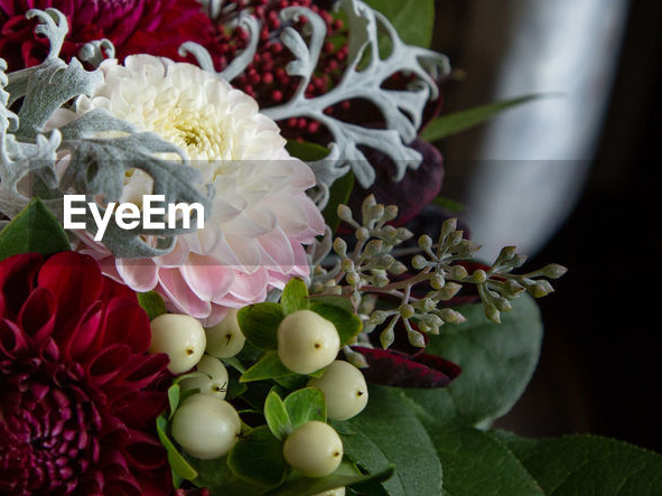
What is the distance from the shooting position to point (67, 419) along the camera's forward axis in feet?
0.97

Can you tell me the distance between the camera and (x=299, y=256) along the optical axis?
12.8 inches

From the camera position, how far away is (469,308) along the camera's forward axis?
44cm

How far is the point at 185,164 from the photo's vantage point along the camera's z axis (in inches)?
11.5

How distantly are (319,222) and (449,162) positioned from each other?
0.26 m

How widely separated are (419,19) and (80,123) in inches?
9.2

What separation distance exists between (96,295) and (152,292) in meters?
0.03

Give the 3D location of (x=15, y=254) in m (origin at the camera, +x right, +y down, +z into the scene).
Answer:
(-0.10, 0.00, 0.30)

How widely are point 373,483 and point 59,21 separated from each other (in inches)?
7.1

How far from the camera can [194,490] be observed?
0.33 meters

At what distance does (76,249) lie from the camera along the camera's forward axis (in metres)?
0.31

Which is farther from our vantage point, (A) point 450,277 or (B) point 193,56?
(B) point 193,56

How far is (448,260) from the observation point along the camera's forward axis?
319 mm

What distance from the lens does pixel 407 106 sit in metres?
0.41

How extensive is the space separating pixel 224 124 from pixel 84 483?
12 cm

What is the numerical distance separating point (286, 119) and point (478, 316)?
0.13 meters

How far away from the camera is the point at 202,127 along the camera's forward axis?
32cm

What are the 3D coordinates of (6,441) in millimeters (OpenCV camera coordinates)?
(-95, 57, 288)

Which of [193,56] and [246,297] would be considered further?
[193,56]

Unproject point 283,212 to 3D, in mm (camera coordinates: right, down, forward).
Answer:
(-15, -12, 323)

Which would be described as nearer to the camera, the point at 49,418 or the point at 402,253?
the point at 49,418
